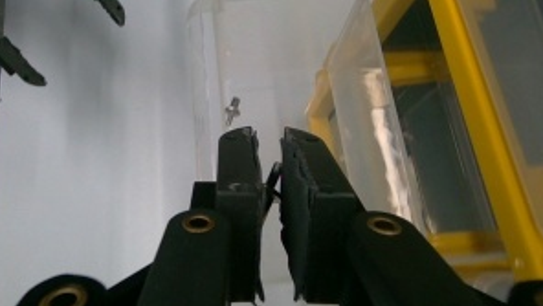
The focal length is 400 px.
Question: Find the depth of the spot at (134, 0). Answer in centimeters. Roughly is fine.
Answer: I'd estimate 38 centimeters.

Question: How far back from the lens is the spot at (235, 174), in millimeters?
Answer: The camera is 83 millimeters from the spot at (235, 174).

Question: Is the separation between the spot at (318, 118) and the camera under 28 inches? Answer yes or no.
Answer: yes

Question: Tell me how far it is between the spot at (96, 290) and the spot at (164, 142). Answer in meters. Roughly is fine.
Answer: 0.30 meters

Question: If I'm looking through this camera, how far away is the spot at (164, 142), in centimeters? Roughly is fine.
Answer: About 35 centimeters.

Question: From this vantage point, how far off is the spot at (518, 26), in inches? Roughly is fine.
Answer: The spot at (518, 26) sits about 6 inches away.

